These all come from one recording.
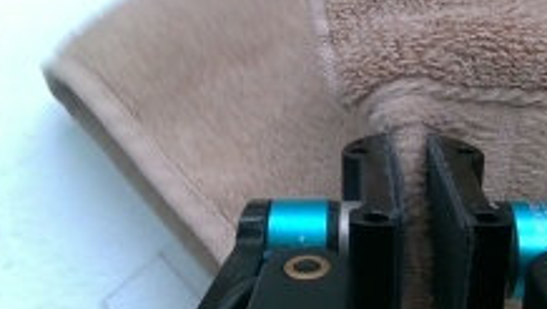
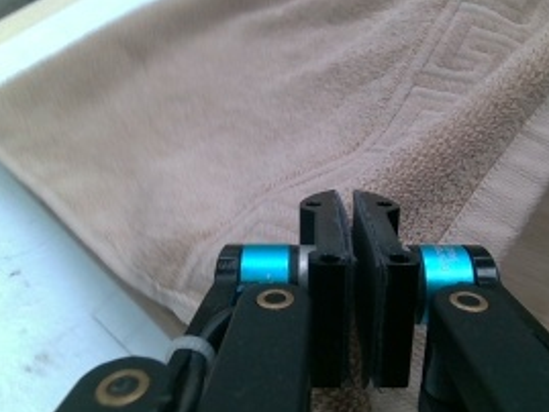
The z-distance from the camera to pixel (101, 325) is 21.3 cm.
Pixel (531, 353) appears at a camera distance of 5.7 cm.
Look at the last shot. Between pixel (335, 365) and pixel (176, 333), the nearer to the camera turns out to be pixel (335, 365).
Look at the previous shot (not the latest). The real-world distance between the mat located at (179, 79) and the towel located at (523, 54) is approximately 9.8 cm.
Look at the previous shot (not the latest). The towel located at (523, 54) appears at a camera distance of 12.2 cm.
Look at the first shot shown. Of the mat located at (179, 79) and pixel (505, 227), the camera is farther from the mat located at (179, 79).
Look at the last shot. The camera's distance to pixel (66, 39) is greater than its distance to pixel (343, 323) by 28.8 cm.
